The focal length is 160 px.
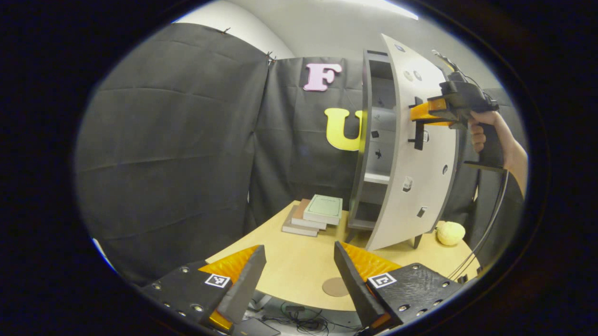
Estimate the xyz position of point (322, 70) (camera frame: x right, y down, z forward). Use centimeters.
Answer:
(17.9, -86.2, 95.1)

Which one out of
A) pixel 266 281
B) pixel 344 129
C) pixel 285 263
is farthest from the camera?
pixel 344 129

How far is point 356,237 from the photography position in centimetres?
62.7

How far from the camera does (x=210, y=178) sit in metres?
0.788

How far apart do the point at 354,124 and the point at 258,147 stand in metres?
0.699

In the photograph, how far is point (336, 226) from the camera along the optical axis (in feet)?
2.390

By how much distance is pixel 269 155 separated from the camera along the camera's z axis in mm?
1068

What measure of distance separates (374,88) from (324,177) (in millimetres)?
703

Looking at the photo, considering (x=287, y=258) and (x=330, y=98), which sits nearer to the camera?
(x=287, y=258)

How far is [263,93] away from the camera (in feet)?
3.540

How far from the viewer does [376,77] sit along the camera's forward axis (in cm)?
65.6

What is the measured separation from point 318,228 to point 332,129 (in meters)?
0.679

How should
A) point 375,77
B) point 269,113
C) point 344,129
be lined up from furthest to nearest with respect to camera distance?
point 269,113
point 344,129
point 375,77

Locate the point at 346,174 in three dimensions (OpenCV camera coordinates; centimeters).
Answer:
(29.9, 4.4, 94.1)

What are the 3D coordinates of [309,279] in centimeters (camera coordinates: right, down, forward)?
(3.1, 39.9, 35.7)

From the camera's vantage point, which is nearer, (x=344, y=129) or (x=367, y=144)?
(x=367, y=144)

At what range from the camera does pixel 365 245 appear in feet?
1.831

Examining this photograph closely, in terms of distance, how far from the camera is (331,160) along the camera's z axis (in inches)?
37.73

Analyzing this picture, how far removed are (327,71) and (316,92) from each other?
259mm

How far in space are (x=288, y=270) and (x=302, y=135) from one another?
0.887 m

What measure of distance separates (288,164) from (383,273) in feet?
3.237

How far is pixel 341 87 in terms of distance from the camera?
923 millimetres

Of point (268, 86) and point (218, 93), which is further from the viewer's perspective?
point (268, 86)
